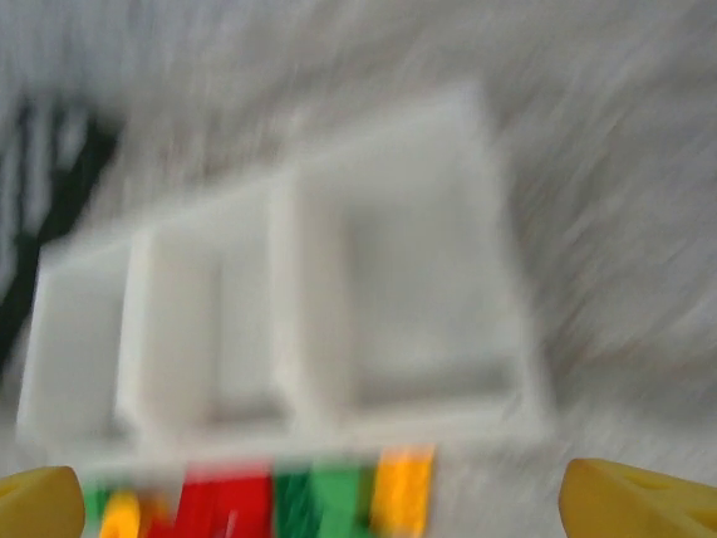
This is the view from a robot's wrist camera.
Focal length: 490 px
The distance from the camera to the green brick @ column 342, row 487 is 27.8 cm.
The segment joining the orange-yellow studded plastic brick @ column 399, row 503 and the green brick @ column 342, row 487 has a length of 3.4 cm.
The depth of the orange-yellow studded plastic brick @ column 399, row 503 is 27.5 cm.
